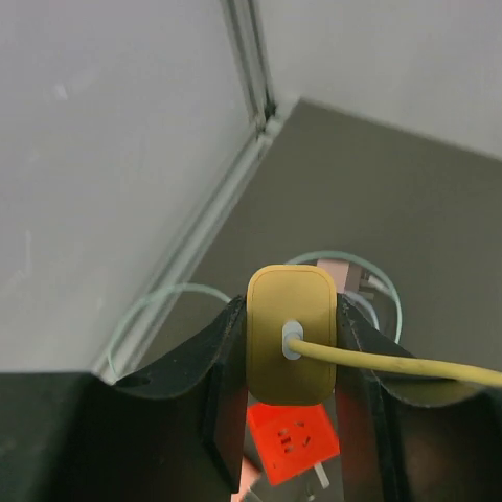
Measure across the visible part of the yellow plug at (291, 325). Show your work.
Physical size ≈ 4.3 cm
Endpoints: (291, 266), (291, 404)
Size in the image = 404 - 266 = 138 px
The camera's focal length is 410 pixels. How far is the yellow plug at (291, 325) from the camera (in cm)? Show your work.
Distance from the camera = focal length · physical size / size in the image = 410 · 4.3 / 138 = 12.8 cm
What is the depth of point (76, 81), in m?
0.31
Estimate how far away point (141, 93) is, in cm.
37.6
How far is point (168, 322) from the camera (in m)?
0.42
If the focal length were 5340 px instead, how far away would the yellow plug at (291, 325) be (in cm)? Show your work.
Distance from the camera = focal length · physical size / size in the image = 5340 · 4.3 / 138 = 166.4 cm
